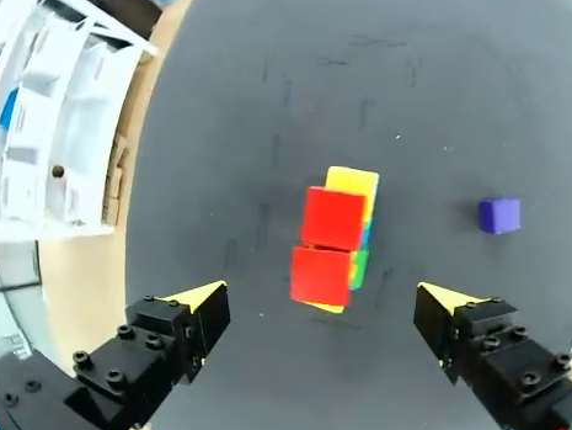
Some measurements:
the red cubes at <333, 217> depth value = 12.9 centimeters
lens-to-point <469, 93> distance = 19.6 centimeters
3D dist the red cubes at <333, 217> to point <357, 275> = 7.6 centimeters
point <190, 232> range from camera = 29.6 centimeters
